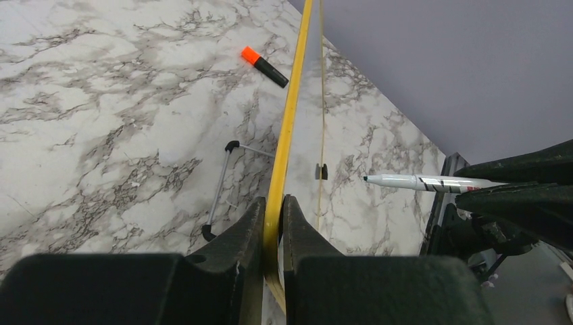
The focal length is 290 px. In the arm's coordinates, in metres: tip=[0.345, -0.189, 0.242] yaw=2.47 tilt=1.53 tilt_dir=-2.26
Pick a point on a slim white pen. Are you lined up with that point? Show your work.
Slim white pen: pixel (446, 184)
Spot straight below the gripper: (184, 299)
Error right in the picture ≈ 0.098 m
Error up in the picture ≈ 0.022 m
Picture right, in the arm's axes = (cos(yaw), sin(yaw)) = (cos(2.47), sin(2.47)) = (-0.783, 0.622)
Picture up, in the arm's axes = (-sin(yaw), cos(yaw)) = (-0.622, -0.783)
Move = error right * picture right + error up * picture up = 0.098 * (-0.783, 0.622) + 0.022 * (-0.622, -0.783) = (-0.090, 0.044) m
Goal = tip + move = (0.345, -0.189) + (-0.090, 0.044) = (0.255, -0.145) m
Distance to move = sqrt((-0.090)^2 + 0.044^2) = 0.100 m
Lined up (within 0.02 m)? 0.100 >= 0.02, so no
